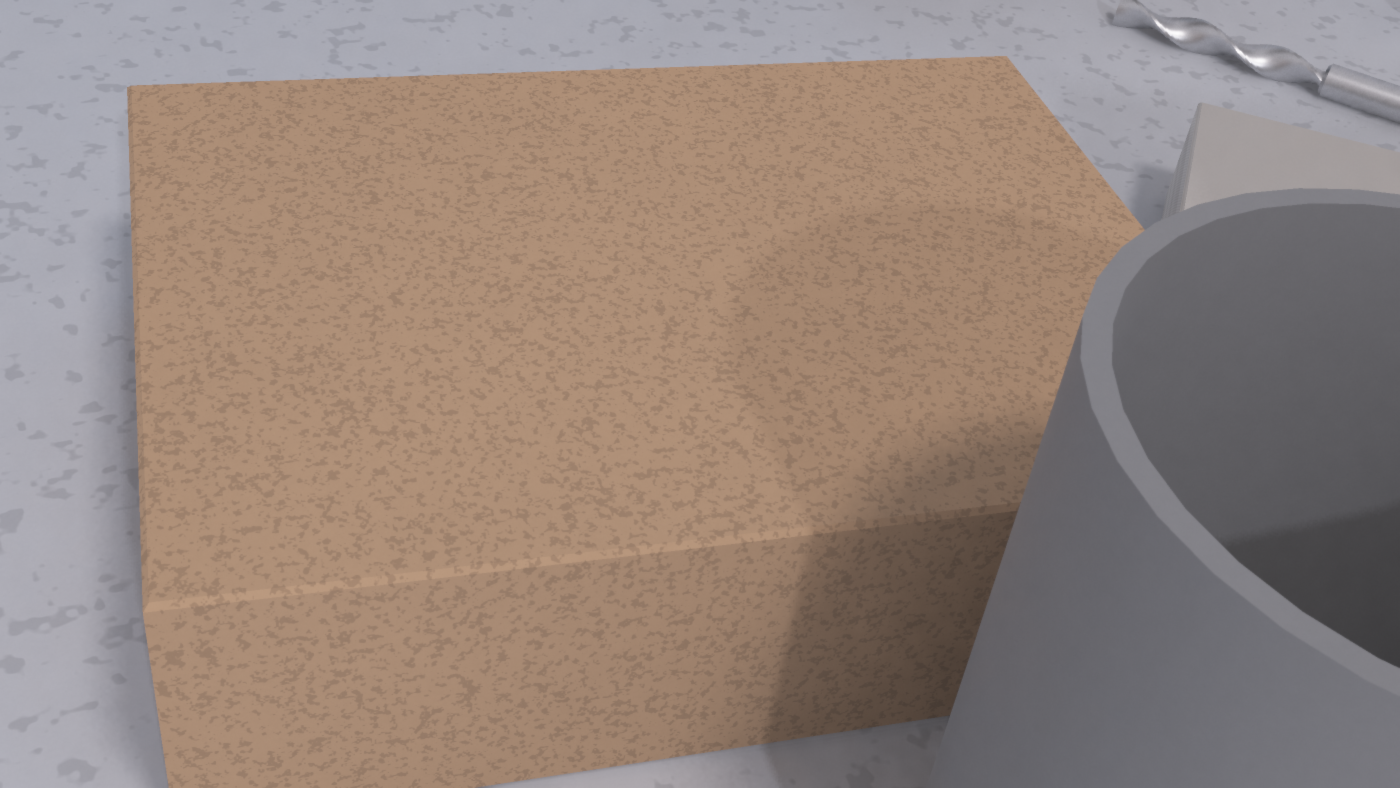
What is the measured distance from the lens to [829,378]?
0.803 ft

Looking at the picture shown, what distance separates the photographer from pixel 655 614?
222 millimetres

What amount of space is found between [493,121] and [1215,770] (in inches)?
7.22

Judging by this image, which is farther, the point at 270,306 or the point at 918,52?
the point at 918,52

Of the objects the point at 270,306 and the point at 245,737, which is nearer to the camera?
the point at 245,737

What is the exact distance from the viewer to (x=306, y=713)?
217 millimetres

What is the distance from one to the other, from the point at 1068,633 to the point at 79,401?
196 mm

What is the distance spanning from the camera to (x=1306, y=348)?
198 mm

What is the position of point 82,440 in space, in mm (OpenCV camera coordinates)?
(-105, 8, 282)

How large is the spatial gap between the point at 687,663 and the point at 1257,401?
0.084 metres

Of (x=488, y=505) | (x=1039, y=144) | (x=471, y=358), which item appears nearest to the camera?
(x=488, y=505)

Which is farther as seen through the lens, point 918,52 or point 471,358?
point 918,52

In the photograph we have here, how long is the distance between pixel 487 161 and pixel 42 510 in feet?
0.302

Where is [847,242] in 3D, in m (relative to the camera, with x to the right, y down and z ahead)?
(0.024, -0.025, 0.272)

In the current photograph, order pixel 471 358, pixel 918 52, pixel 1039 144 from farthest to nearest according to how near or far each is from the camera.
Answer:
pixel 918 52 > pixel 1039 144 > pixel 471 358

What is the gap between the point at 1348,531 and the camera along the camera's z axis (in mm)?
215

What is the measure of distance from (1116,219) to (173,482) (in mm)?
163

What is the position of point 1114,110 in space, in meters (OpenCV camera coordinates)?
(0.103, -0.070, 0.412)

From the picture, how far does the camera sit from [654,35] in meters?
0.415

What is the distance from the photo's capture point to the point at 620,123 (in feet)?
0.960

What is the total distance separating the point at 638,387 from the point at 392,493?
41 millimetres

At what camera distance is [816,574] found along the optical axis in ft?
0.741

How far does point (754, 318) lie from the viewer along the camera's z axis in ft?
0.832
